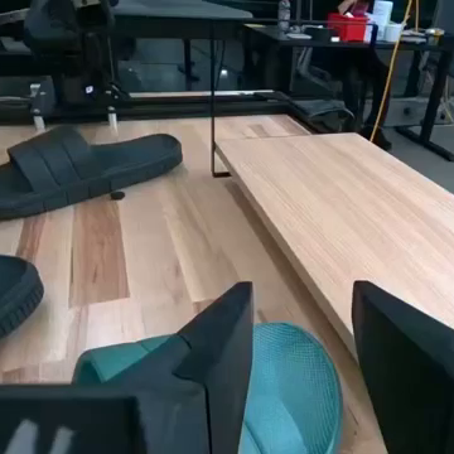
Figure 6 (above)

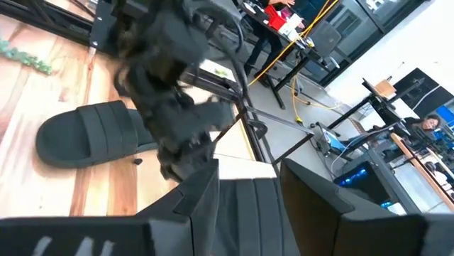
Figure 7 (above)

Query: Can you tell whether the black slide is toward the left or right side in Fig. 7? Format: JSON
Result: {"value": "left"}
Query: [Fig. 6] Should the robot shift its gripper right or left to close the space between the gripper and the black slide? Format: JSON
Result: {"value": "left"}
